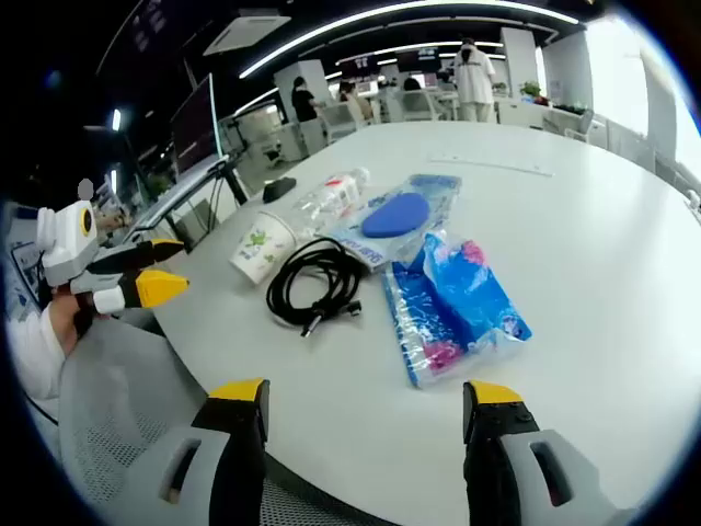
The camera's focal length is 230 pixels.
Q1. Could you estimate how far the spot at pixel (238, 139) is from the camera?
A1. 3.75 meters

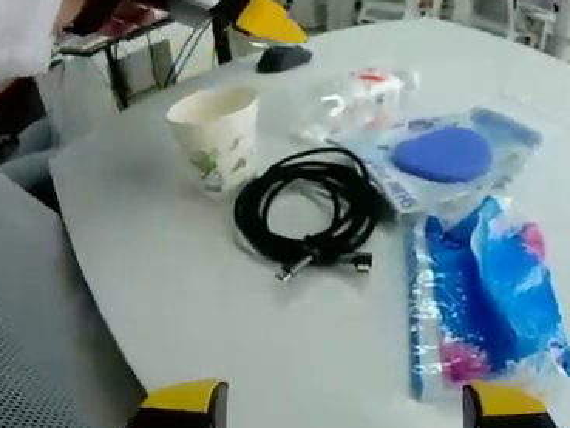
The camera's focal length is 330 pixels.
Q2. Could you estimate how far the spot at pixel (393, 336) is from the camera?
A2. 0.17 meters

